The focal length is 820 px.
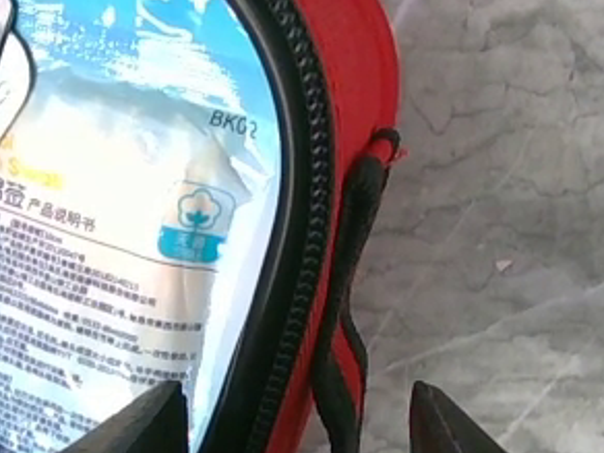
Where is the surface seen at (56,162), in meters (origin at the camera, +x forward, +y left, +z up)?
(0.172, 0.051, 0.013)

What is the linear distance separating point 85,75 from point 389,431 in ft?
0.364

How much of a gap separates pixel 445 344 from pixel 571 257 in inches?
1.41

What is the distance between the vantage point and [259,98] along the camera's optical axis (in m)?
0.158

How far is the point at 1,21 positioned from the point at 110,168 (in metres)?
0.037

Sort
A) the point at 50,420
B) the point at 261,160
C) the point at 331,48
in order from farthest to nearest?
1. the point at 50,420
2. the point at 261,160
3. the point at 331,48

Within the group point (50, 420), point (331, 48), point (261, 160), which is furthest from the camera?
point (50, 420)

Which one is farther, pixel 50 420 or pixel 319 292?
pixel 50 420

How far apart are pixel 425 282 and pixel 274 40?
83mm

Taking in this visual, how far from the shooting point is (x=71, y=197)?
0.172 metres

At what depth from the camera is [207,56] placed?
0.161 metres

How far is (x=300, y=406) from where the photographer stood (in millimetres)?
147

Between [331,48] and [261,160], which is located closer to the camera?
[331,48]

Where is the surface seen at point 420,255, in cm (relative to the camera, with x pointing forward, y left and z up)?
(18.8, -2.8, -0.7)

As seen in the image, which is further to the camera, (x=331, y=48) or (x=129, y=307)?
(x=129, y=307)

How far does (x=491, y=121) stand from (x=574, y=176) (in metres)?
0.022

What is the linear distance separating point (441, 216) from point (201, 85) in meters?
0.061

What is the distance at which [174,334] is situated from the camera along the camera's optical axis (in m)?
0.173

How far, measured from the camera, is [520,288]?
18.6 cm

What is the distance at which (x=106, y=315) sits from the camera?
175 millimetres

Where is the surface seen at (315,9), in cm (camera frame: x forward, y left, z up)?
(13.3, -0.2, 3.4)

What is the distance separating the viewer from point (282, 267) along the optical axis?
0.130m

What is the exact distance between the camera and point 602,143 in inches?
6.79
